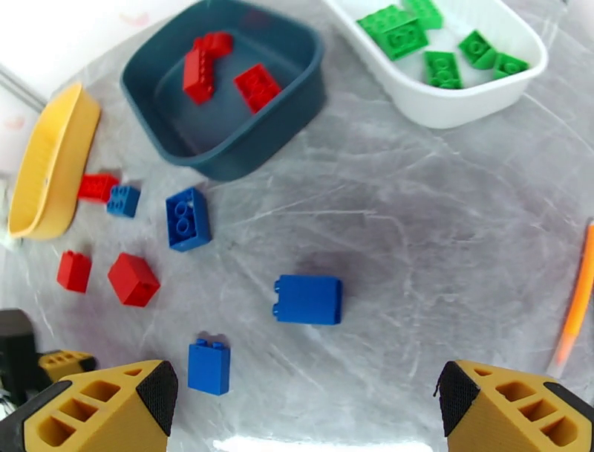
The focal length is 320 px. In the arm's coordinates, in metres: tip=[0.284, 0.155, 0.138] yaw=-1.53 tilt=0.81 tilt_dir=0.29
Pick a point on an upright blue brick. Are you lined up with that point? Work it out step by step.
Upright blue brick: at (209, 365)
Where the gripper would land if lowered straight down: (356, 349)
Offset right in the picture ~ -0.111 m
Offset up in the picture ~ -0.015 m
Picture right, in the arm's axes = (cos(yaw), sin(yaw)) = (cos(-1.53), sin(-1.53)) = (0.041, -0.999)
Picture up, in the arm's axes = (-sin(yaw), cos(yaw)) = (0.999, 0.041)
Move = offset right * picture right + offset up * picture up = -0.111 * (0.041, -0.999) + (-0.015) * (0.999, 0.041) = (-0.020, 0.110) m
Goal = tip + move = (0.284, 0.155) + (-0.020, 0.110) = (0.264, 0.265) m
Distance to move = sqrt((-0.020)**2 + 0.110**2) = 0.112 m
Lined up (within 0.02 m)? 0.112 >= 0.02, so no
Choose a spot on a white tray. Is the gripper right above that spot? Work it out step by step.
White tray: at (452, 111)
Where the gripper would land if lowered straight down: (356, 349)
Offset right in the picture ~ 0.088 m
Offset up in the picture ~ 0.160 m
Picture right, in the arm's axes = (cos(yaw), sin(yaw)) = (cos(-1.53), sin(-1.53)) = (0.041, -0.999)
Picture up, in the arm's axes = (-sin(yaw), cos(yaw)) = (0.999, 0.041)
Move = offset right * picture right + offset up * picture up = 0.088 * (0.041, -0.999) + 0.160 * (0.999, 0.041) = (0.163, -0.081) m
Goal = tip + move = (0.284, 0.155) + (0.163, -0.081) = (0.447, 0.074) m
Distance to move = sqrt(0.163**2 + (-0.081)**2) = 0.182 m
Lined up (within 0.02 m)? 0.182 >= 0.02, so no
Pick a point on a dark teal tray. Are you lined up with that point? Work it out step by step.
Dark teal tray: at (223, 149)
Where the gripper would land if lowered straight down: (356, 349)
Offset right in the picture ~ -0.077 m
Offset up in the picture ~ 0.133 m
Picture right, in the arm's axes = (cos(yaw), sin(yaw)) = (cos(-1.53), sin(-1.53)) = (0.041, -0.999)
Picture up, in the arm's axes = (-sin(yaw), cos(yaw)) = (0.999, 0.041)
Move = offset right * picture right + offset up * picture up = -0.077 * (0.041, -0.999) + 0.133 * (0.999, 0.041) = (0.130, 0.082) m
Goal = tip + move = (0.284, 0.155) + (0.130, 0.082) = (0.414, 0.237) m
Distance to move = sqrt(0.130**2 + 0.082**2) = 0.154 m
Lined up (within 0.02 m)? 0.154 >= 0.02, so no
